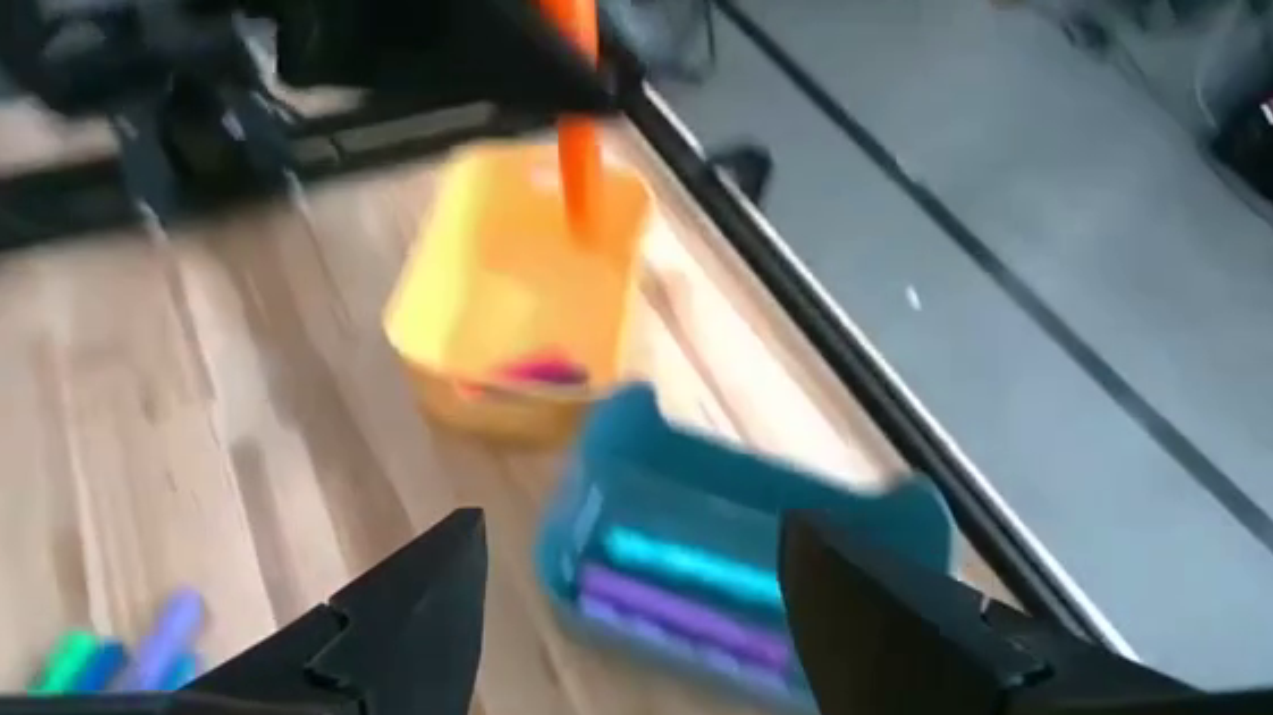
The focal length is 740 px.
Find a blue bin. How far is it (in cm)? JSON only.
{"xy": [665, 507], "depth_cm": 45.7}
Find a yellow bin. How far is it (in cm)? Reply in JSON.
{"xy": [509, 293], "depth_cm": 54.9}
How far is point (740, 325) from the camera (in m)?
0.556
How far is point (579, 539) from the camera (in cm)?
43.9
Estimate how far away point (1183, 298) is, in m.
1.891
